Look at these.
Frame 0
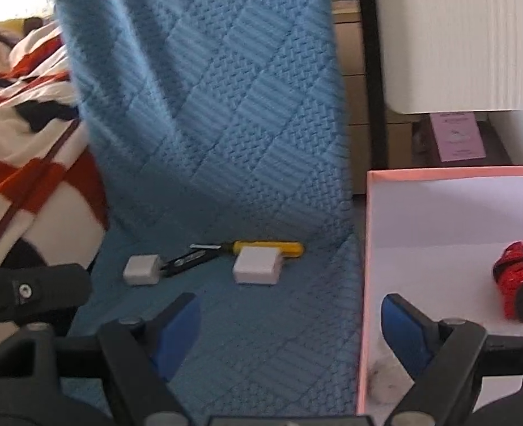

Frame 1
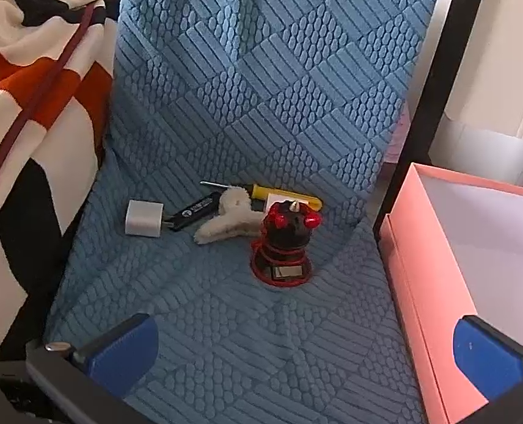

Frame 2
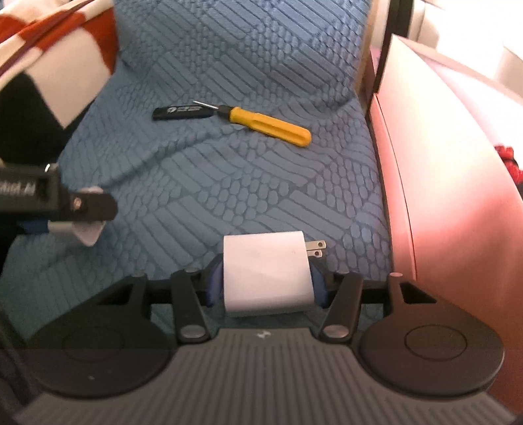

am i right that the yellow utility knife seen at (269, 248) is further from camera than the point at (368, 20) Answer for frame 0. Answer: yes
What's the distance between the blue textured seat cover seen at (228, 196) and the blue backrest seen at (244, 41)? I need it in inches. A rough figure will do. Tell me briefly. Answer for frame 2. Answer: About 8 in.
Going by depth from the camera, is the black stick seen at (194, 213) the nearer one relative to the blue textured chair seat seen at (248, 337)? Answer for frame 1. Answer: no
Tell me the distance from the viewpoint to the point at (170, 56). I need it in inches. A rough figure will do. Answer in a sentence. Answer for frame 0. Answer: It's about 19 in away.
